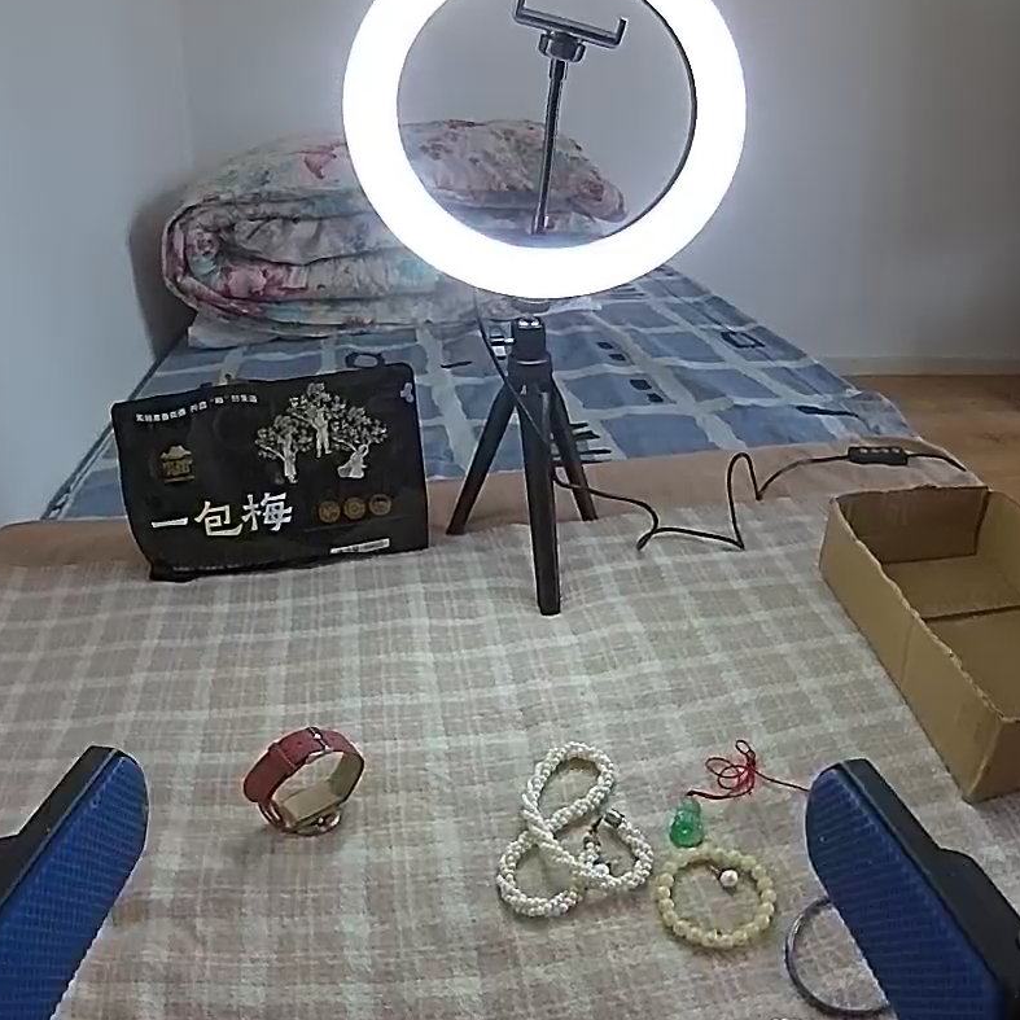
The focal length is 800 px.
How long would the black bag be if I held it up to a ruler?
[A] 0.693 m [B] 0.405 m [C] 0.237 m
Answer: C
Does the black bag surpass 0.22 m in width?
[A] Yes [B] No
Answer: B
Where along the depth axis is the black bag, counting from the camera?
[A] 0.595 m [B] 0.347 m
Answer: A
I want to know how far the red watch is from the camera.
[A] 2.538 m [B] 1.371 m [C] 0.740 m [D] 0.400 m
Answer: D
